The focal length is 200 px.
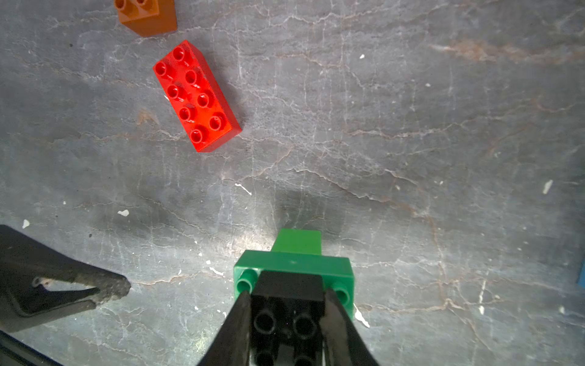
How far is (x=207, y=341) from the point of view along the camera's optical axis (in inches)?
7.48

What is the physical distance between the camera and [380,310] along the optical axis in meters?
0.161

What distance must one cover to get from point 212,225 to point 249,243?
0.035m

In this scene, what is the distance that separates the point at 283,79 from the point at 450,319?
0.208m

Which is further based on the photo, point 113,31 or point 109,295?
point 113,31

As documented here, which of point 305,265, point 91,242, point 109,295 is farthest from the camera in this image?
point 91,242

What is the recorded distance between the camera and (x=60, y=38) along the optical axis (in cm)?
17.3

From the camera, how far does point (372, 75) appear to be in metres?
0.140

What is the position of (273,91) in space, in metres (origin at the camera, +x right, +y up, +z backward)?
(-0.010, 0.063, -0.152)

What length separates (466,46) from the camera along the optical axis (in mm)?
130

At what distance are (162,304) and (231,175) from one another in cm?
13.6

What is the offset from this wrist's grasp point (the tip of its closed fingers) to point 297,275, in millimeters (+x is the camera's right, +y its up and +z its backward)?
(5, 7, -7)

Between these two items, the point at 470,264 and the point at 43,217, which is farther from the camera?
the point at 43,217

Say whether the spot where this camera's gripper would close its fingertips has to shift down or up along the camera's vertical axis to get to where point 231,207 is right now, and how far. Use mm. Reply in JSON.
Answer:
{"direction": "up", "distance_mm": 32}

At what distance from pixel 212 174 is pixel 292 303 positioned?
117 mm

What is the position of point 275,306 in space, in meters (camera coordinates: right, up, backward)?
(-0.005, -0.049, -0.086)

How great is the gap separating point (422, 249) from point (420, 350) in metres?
0.078

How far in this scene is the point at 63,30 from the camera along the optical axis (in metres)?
0.171

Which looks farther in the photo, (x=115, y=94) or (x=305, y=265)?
(x=115, y=94)

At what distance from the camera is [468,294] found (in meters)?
0.149

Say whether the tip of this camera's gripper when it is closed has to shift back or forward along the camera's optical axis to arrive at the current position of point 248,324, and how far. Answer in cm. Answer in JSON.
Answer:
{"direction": "back", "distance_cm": 1.8}

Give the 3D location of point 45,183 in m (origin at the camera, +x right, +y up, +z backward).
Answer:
(-0.230, -0.001, -0.195)

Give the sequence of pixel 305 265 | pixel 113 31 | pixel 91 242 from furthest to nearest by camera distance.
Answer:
pixel 91 242 → pixel 113 31 → pixel 305 265

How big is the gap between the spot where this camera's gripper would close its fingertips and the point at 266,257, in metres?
0.028

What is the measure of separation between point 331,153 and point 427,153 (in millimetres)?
65

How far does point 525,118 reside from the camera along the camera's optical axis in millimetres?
130

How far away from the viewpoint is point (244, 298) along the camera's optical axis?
8.5 centimetres
